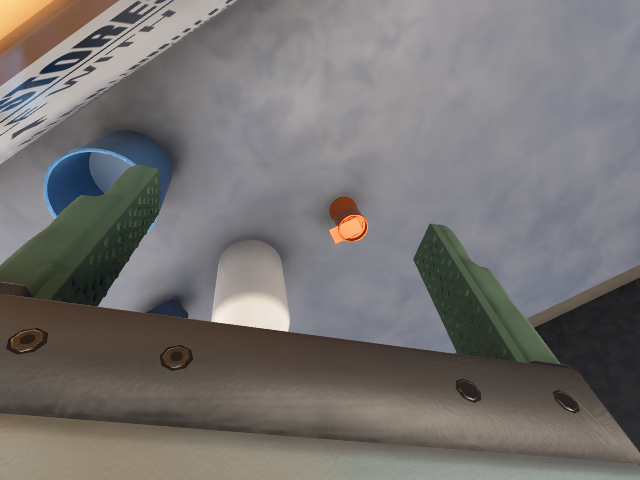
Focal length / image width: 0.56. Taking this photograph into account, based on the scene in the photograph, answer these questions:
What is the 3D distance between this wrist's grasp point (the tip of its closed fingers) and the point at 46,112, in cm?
11.8

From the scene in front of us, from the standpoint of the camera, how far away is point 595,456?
6.0cm

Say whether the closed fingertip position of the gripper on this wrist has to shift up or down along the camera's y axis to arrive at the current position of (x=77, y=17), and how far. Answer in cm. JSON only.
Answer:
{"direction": "up", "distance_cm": 3.5}

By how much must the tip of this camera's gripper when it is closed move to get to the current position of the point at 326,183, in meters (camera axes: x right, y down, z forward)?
(0.014, -0.037, 0.142)

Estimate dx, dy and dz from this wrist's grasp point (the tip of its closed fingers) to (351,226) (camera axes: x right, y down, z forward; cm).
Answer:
(3.3, -0.1, 12.6)

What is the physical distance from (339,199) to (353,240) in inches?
1.53

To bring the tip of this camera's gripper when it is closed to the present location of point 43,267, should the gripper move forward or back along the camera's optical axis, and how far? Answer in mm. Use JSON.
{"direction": "back", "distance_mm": 71}

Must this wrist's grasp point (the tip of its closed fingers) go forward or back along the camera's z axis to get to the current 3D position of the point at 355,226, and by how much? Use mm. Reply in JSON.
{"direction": "forward", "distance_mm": 127}

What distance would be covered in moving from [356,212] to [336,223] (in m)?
0.018

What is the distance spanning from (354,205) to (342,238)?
0.032 metres

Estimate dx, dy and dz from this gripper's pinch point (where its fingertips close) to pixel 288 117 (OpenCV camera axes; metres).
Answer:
(-0.014, -0.080, 0.113)

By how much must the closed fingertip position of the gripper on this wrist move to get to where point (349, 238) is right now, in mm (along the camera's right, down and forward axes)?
(32, 8, 133)

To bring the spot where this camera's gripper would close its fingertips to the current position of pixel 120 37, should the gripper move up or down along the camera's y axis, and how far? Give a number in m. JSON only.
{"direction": "up", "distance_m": 0.053}

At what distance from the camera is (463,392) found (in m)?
0.064

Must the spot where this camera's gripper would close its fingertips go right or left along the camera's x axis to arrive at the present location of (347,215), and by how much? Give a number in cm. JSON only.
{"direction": "right", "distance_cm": 2.9}

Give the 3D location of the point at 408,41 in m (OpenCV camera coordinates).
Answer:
(0.062, -0.139, 0.254)

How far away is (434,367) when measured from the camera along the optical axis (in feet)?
0.223

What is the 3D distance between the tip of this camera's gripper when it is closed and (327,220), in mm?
159

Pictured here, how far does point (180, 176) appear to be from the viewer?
0.272m

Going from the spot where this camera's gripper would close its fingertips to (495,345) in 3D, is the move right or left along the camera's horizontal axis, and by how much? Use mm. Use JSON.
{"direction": "right", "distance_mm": 59}
